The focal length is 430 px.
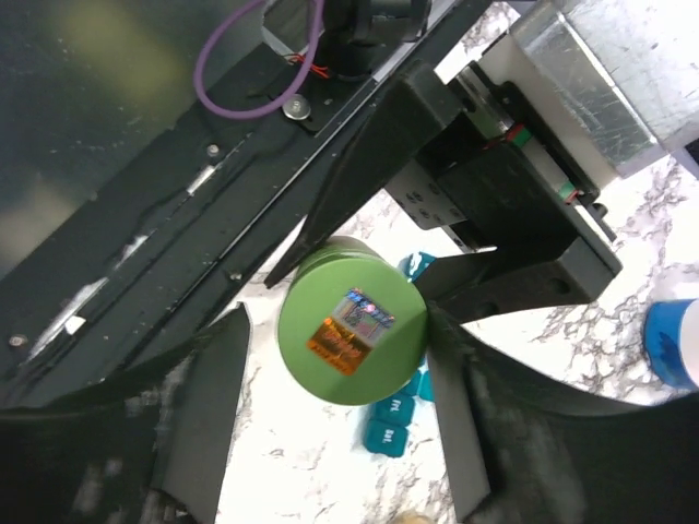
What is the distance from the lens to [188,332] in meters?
0.40

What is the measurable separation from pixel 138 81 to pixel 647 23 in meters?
0.46

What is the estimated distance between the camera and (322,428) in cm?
41.0

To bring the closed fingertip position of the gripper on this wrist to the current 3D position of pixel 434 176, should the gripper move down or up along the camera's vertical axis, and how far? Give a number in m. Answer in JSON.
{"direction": "up", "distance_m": 0.056}

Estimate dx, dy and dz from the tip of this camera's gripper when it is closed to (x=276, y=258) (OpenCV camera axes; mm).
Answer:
(-70, -26, 283)

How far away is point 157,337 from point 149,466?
351mm

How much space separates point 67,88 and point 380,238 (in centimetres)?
34.1

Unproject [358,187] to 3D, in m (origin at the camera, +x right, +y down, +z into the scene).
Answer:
(0.002, -0.029, 0.164)

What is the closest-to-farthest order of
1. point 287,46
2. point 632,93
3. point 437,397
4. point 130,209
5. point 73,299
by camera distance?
point 632,93
point 437,397
point 73,299
point 130,209
point 287,46

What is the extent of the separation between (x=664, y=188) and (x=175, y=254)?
2.088 feet

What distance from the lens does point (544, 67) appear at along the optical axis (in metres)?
0.09

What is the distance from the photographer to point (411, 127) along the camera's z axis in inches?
5.39

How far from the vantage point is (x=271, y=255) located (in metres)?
0.43

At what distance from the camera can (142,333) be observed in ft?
1.27

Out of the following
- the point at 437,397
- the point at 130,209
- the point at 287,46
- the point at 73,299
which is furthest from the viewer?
the point at 287,46

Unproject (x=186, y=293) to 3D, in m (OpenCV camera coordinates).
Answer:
(-0.157, 0.027, 0.405)

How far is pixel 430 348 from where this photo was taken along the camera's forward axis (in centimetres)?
13.3

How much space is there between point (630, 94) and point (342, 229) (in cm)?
37.7

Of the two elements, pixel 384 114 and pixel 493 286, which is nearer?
pixel 384 114

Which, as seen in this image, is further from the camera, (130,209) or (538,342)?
(538,342)

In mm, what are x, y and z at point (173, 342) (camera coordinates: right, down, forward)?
(-166, 72, 394)

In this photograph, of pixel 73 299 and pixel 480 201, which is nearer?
pixel 480 201

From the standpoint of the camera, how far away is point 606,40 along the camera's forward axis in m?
0.08

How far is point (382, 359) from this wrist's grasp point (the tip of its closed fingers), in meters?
0.02

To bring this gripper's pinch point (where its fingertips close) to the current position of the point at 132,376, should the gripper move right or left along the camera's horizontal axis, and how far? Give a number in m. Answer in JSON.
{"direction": "left", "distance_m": 0.041}

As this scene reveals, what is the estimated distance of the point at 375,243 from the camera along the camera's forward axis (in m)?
0.46
